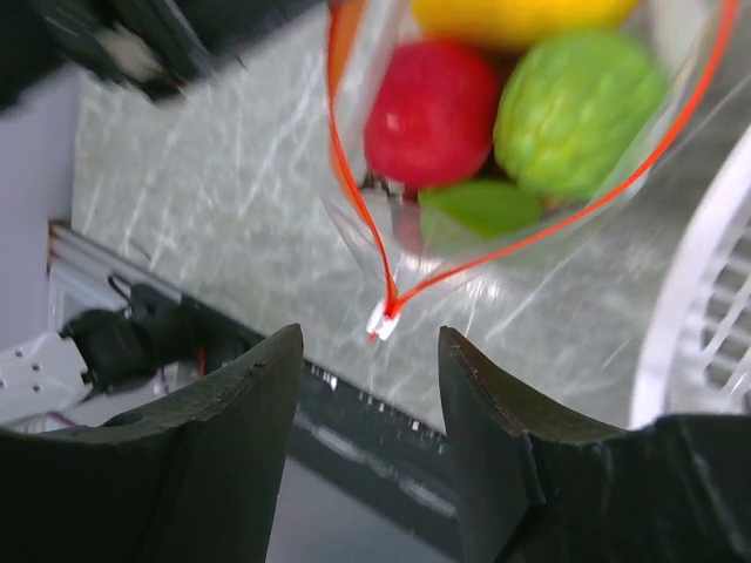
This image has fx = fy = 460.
Which side should I shove the green bumpy fruit seen at <584, 90> from, right or left, so it slides out of the frame across the closer side edge?
left
If this camera image were flipped horizontally twice, which side of the green bumpy fruit seen at <584, 90> would the red apple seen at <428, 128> be on: right or left?
left
